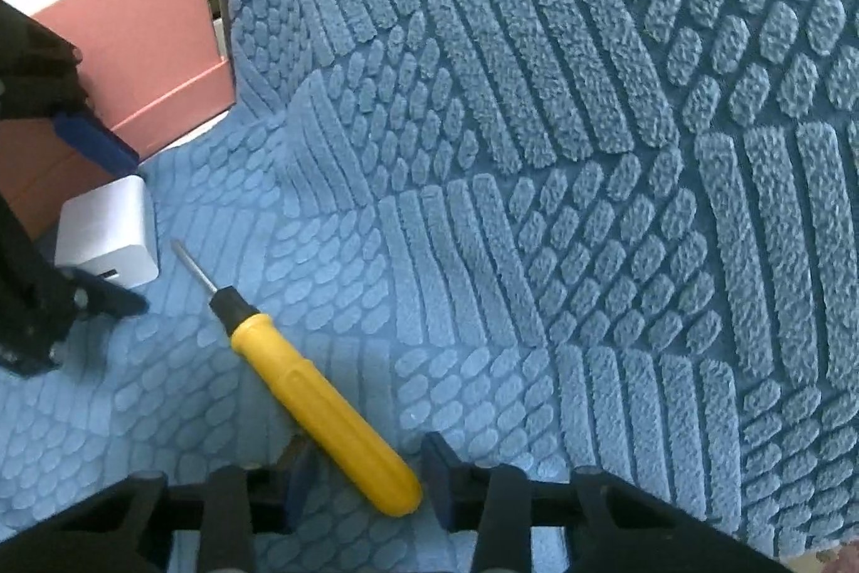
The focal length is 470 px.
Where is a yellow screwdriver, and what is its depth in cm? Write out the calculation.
Pixel: (320, 400)
Edges: (273, 397), (311, 361)
Size in pixels = sqrt((311 - 273)^2 + (397 - 361)^2) = 52 px
Actual size ≈ 1.9 cm
Depth = focal length * actual size / size in pixels = 470 * 1.9 / 52 = 17.2 cm
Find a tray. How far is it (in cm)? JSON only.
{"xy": [151, 42], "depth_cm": 19.9}
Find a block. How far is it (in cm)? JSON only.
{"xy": [110, 233], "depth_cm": 18.8}
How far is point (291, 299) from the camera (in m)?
0.201
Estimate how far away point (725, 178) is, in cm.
8.2
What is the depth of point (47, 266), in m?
0.128
